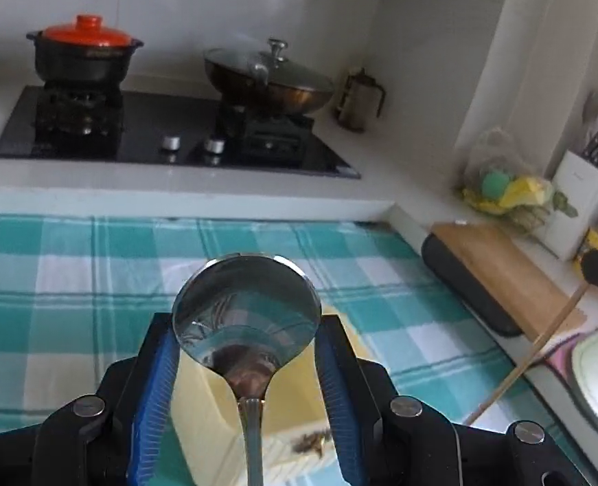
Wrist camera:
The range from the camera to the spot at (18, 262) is 48.2 cm.
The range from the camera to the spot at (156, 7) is 94.8 cm.
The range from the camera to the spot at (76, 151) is 65.7 cm.
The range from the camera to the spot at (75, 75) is 67.8 cm.
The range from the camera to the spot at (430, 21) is 102.7 cm.
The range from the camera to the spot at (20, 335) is 39.7 cm.
